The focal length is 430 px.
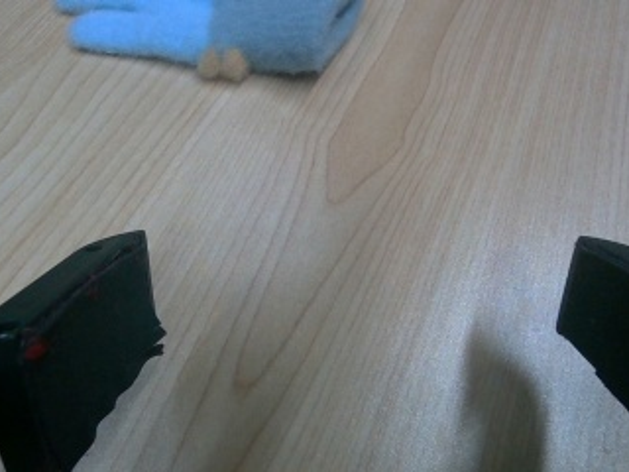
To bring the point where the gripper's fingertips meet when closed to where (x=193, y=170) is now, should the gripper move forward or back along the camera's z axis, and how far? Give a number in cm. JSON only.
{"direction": "forward", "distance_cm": 2.4}

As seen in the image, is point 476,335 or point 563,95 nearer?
point 476,335

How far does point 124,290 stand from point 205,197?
5.5 cm

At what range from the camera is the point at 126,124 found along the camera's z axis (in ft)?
0.48

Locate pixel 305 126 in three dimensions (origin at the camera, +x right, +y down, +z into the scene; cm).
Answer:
(-0.3, -3.7, 14.5)

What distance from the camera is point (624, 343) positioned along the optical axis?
2.90 inches

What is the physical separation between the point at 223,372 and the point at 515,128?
121mm

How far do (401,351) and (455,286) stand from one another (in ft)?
0.08

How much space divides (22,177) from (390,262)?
0.12 m

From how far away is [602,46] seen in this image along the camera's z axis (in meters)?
0.17

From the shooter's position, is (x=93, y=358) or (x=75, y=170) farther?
(x=75, y=170)

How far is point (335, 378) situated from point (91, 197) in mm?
92

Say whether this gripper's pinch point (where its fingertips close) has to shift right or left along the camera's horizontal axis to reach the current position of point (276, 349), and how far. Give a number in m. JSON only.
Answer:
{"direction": "left", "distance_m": 0.020}

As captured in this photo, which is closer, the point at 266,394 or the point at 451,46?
the point at 266,394

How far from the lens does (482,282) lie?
0.379ft

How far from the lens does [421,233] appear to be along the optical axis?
124mm

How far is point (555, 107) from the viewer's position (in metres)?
0.15

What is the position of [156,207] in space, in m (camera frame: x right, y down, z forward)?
(-0.048, -0.009, 0.129)

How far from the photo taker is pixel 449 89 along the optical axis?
15.3 centimetres

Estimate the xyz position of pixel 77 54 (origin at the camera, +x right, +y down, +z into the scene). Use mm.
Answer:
(-93, -72, 166)

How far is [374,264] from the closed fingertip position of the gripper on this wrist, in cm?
0.9

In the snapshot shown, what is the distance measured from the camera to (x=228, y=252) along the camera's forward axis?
0.12 meters

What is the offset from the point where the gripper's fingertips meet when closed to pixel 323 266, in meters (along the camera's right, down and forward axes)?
(-0.008, 0.002, 0.006)

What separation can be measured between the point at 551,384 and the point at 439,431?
0.03 metres

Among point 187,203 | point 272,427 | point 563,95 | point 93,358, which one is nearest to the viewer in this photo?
point 93,358

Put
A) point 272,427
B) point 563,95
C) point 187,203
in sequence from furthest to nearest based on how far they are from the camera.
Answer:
1. point 563,95
2. point 187,203
3. point 272,427

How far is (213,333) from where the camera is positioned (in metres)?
0.11
